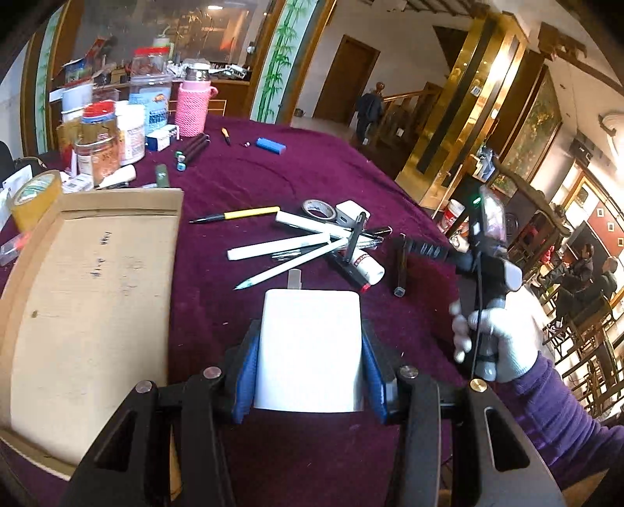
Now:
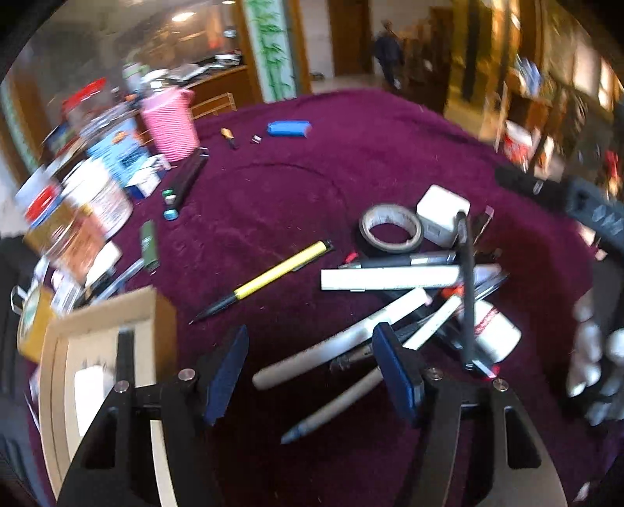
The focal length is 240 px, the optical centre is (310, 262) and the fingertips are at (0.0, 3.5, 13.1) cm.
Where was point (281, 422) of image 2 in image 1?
[238, 278]
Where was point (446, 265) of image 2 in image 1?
[344, 230]
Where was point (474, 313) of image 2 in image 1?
[353, 251]
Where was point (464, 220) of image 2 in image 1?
[362, 215]
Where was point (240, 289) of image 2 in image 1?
[227, 213]
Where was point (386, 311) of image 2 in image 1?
[306, 236]
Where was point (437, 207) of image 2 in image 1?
[348, 208]
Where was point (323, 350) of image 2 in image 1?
[270, 246]
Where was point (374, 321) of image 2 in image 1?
[299, 241]
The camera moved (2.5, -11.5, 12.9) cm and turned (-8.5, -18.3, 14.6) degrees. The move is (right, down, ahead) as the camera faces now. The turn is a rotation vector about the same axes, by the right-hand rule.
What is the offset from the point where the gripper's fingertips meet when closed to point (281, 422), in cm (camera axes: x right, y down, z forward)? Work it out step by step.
Same point in image 1: (238, 278)
Lens distortion: too large to triangulate
Depth ≈ 12.9 cm
Right of the camera ≈ -1.9 cm
Down from the camera ≈ 10.3 cm
Offset = (right, down, depth) - fingertips = (-1.9, 10.3, 12.9) - (0.0, 3.5, 13.1) = (-1.9, 6.8, -0.2) cm
Between the fingers? no
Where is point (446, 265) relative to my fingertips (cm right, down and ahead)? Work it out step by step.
Same point in image 1: (344, 230)
Lens distortion: large, but it mostly cancels out here
With the camera's turn undone = (344, 230) rotated by (8.5, 18.3, -14.6) degrees = (415, 168)
Shift in y = 168 - 265 = -97 px
Pixels from centre = 168 - 262 = -94 px
Depth = (focal length × move down - pixels from centre × move ahead) / shift = (240 × (-11.5) - (-94) × 12.9) / (-97) = (-2760 - (-1212.6)) / (-97) = -1547.4 / (-97) = 16.0 cm
Right of the camera ≈ 10.2 cm
Down from the camera ≈ 0.2 cm
Offset = (right, down, depth) - fingertips = (10.2, 0.2, 16.0) - (0.0, 3.5, 13.1) = (10.2, -3.3, 2.9) cm
Between the fingers? no
